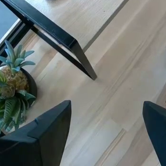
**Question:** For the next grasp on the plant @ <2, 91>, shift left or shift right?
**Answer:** left

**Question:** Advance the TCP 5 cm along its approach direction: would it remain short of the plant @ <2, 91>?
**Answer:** yes

